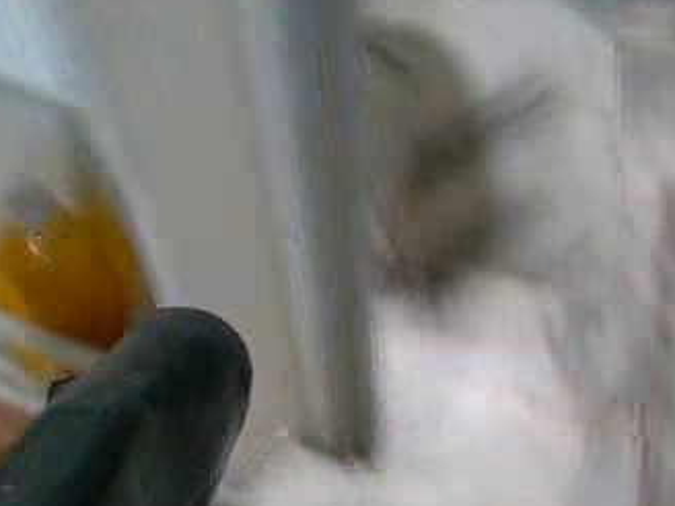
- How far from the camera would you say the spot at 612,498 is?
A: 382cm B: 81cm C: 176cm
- B: 81cm
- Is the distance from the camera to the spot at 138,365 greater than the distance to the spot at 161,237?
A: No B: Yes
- A: No
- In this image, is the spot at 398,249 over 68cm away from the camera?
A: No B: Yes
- B: Yes
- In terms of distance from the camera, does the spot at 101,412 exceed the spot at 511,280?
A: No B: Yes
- A: No
